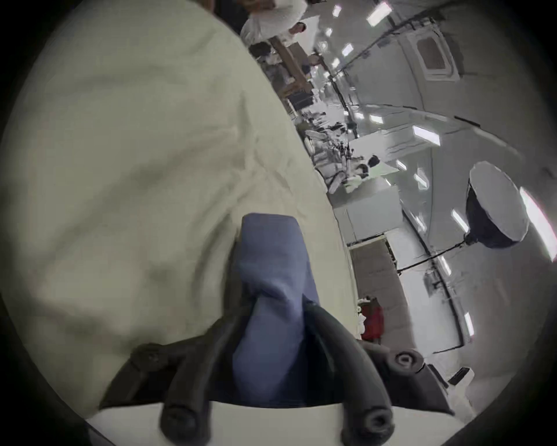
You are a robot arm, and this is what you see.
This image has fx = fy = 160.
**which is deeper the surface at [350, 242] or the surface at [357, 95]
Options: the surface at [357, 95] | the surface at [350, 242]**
the surface at [357, 95]

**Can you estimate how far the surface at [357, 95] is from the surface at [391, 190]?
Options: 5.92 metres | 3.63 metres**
5.92 metres

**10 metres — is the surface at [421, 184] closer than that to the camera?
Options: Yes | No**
Yes

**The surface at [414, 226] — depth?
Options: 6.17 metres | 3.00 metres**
6.17 metres

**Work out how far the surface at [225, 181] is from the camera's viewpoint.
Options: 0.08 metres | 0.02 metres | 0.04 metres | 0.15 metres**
0.15 metres

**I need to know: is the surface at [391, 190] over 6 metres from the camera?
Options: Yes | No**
No

